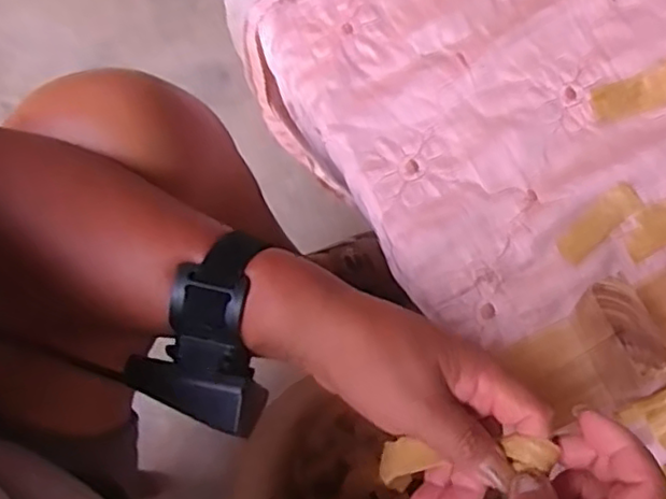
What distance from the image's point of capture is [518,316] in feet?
1.569

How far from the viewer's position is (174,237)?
0.358 metres

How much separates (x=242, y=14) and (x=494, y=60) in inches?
8.55

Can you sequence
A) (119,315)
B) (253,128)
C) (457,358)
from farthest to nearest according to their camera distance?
(253,128), (119,315), (457,358)

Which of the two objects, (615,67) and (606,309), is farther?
(615,67)

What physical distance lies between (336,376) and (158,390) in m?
0.103

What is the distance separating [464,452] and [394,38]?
14.58 inches

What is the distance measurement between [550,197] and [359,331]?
240mm

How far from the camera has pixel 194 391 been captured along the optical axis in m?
0.363

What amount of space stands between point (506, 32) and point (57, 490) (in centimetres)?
45.9

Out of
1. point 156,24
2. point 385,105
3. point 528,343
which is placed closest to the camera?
point 528,343

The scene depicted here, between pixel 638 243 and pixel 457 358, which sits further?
pixel 638 243

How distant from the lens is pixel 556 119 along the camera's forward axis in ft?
1.721

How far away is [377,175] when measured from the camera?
1.746ft

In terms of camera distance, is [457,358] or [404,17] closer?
[457,358]

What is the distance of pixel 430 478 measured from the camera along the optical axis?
1.187 feet

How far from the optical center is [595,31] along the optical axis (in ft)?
1.800

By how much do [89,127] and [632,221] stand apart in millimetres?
371

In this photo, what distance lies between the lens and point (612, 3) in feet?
1.816

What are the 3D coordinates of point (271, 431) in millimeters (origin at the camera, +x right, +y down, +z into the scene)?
(-57, 174, 648)

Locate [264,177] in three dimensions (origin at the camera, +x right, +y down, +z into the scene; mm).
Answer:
(-87, -93, 941)

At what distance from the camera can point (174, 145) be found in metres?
0.432

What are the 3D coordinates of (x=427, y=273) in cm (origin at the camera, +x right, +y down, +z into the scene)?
(7.1, 1.8, 49.7)
